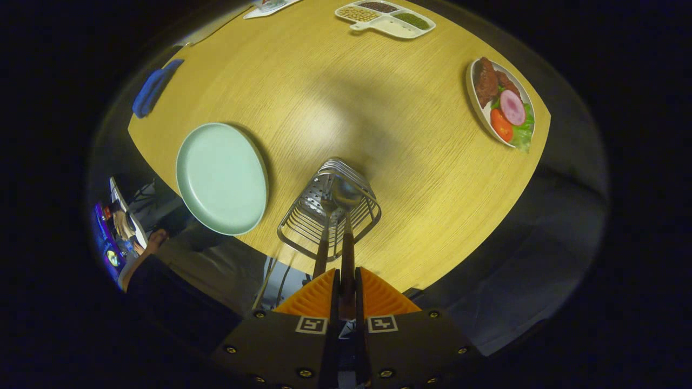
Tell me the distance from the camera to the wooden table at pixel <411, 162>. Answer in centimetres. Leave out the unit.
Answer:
24.3
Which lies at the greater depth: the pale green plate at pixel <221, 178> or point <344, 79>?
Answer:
pale green plate at pixel <221, 178>
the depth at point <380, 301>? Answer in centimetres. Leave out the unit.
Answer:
8.9
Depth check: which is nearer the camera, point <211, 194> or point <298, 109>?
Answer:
point <298, 109>
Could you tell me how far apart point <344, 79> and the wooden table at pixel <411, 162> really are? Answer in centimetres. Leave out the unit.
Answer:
16.9
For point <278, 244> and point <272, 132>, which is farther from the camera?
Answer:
point <278, 244>
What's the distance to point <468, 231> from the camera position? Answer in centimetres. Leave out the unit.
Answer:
30.1
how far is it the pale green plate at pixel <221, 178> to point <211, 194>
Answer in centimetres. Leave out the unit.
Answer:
4.8
